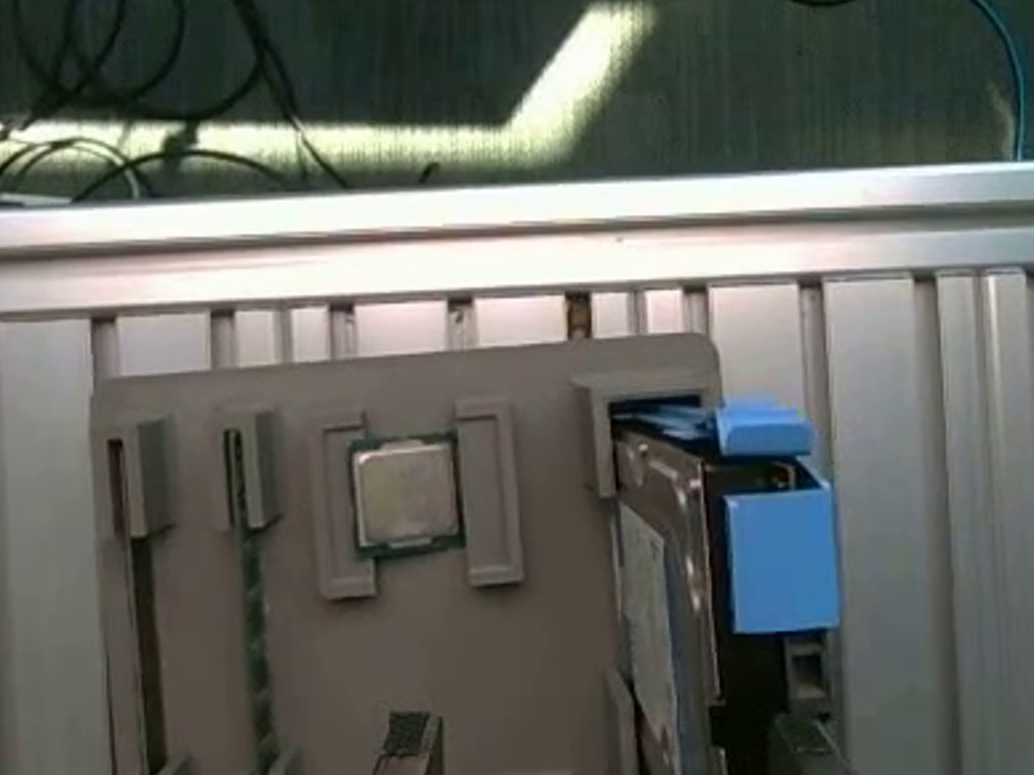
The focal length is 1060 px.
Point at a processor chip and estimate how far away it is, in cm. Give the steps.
Position in the image: (401, 478)
Opposite edges: (401, 440), (410, 548)
Size in pixels = sqrt((410 - 401)^2 + (548 - 440)^2) = 108 px
Real size ≈ 3.5 cm
Depth = focal length * real size / size in pixels = 1060 * 3.5 / 108 = 34.4 cm
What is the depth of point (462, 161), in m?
1.195
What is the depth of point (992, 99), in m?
1.219
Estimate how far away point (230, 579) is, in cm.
34.2
